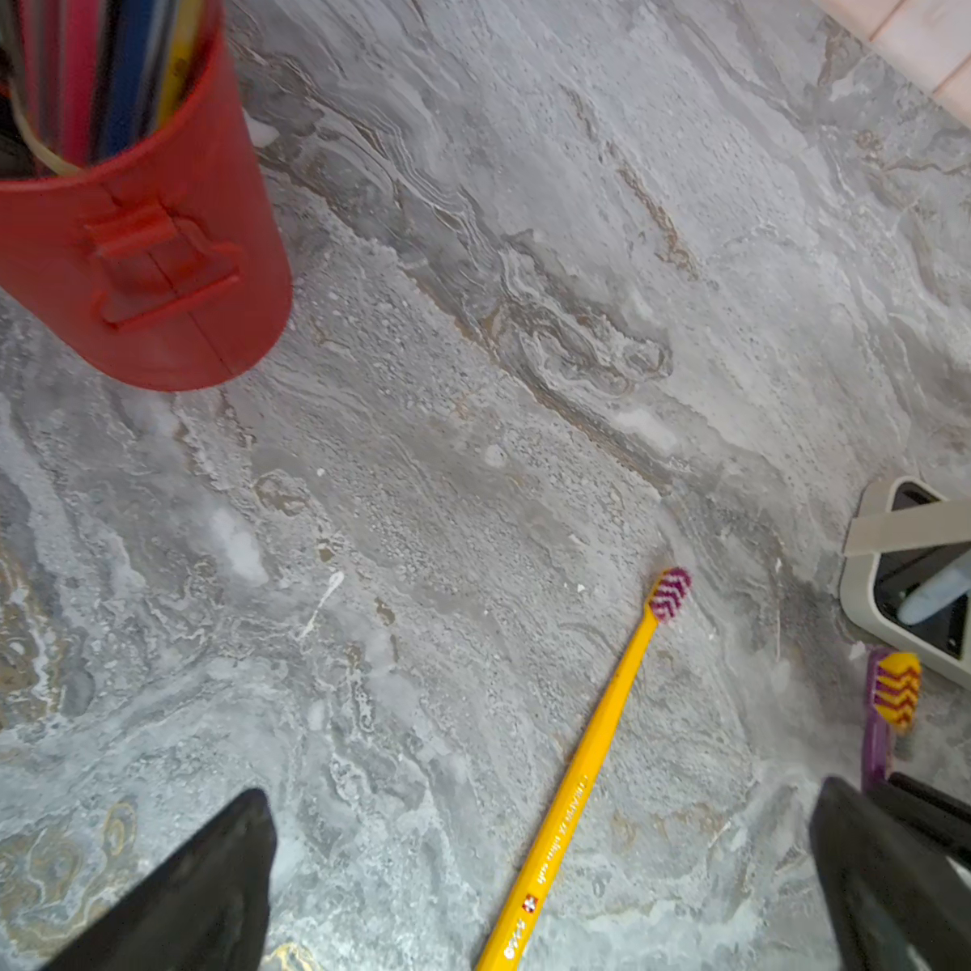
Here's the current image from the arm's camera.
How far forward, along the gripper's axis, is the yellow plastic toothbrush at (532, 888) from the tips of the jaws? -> 6.6cm
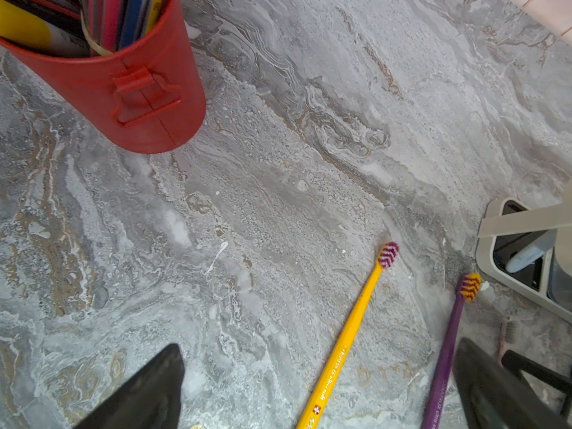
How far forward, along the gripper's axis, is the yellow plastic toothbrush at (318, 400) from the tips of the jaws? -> 6.4cm
